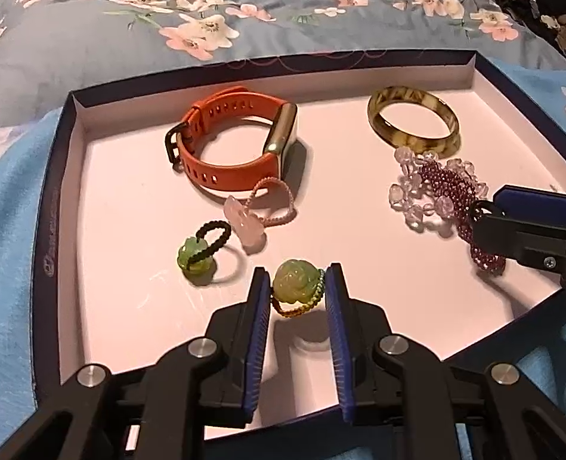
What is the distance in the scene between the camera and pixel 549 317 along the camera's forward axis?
0.14m

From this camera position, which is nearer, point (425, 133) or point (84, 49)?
point (425, 133)

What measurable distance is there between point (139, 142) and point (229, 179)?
70 mm

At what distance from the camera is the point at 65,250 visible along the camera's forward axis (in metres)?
0.14

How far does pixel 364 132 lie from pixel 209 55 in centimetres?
29.3

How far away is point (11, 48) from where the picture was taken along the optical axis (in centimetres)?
32.5

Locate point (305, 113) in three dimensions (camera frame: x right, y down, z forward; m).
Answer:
(0.014, -0.072, 0.219)

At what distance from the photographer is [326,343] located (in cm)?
13.9

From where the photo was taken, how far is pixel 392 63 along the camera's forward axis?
22.9 cm

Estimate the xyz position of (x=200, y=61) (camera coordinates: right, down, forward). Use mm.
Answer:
(-99, -195, 391)

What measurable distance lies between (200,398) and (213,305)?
7.3cm

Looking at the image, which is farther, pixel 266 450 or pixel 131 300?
pixel 131 300

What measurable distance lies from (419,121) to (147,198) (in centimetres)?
17.5

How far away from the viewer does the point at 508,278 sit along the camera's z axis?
15.8cm

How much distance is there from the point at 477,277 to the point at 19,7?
2.332 ft

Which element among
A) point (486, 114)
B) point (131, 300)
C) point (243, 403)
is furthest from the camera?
point (486, 114)

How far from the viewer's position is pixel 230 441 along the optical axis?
0.11 m

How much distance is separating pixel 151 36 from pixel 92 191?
1.002 feet

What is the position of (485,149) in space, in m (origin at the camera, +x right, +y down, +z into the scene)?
(0.135, -0.050, 0.214)

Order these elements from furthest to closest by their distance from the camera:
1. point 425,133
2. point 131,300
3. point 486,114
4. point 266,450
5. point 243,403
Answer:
1. point 486,114
2. point 425,133
3. point 131,300
4. point 266,450
5. point 243,403

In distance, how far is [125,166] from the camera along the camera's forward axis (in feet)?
0.61

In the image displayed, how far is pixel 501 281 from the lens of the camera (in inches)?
6.17

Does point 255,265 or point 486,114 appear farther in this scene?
point 486,114
